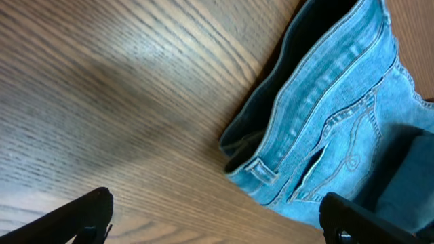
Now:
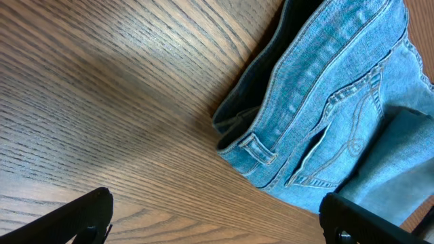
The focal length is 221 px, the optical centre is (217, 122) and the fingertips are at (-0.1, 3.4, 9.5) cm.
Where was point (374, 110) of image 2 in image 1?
[370, 127]
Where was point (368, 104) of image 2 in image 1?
[364, 122]
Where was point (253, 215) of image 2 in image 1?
[256, 228]
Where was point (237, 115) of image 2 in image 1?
[243, 139]
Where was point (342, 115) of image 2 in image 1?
[340, 133]
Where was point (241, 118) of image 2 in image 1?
[247, 142]
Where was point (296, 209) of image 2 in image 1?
[299, 224]
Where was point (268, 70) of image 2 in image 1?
[272, 97]
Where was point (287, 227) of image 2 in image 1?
[288, 239]
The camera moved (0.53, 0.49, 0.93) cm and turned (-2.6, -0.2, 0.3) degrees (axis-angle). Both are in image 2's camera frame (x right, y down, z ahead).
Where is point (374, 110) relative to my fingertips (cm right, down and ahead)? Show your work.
In image 1: (370, 127)
Lens distortion: small
With the camera's turn undone = (370, 127) rotated by (2.6, 0.2, -0.3) degrees = (371, 116)
Disparity in y = 116 - 110 = 6 px, too small to triangulate
Depth by eye ~ 24.3 cm
Right of the camera ~ 17.5 cm
Down from the camera ~ -1.4 cm
Offset = (right, down, depth) - fingertips = (17.5, -1.4, 24.3) - (-0.1, 3.4, 9.5) = (17.6, -4.8, 14.8) cm
Would the fingertips close on that exact spot? no
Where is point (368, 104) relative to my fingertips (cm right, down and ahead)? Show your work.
In image 1: (364, 122)
Lens distortion: small
With the camera's turn undone = (364, 122) rotated by (2.6, 0.2, -0.3) degrees = (365, 111)
Disparity in y = 111 - 104 = 7 px, too small to triangulate
Depth by eye ~ 23.1 cm
Right of the camera ~ 16.0 cm
Down from the camera ~ -2.0 cm
Offset = (right, down, depth) - fingertips = (16.0, -2.0, 23.1) - (-0.1, 3.4, 9.5) = (16.1, -5.4, 13.6) cm
Would the fingertips close on that exact spot? no
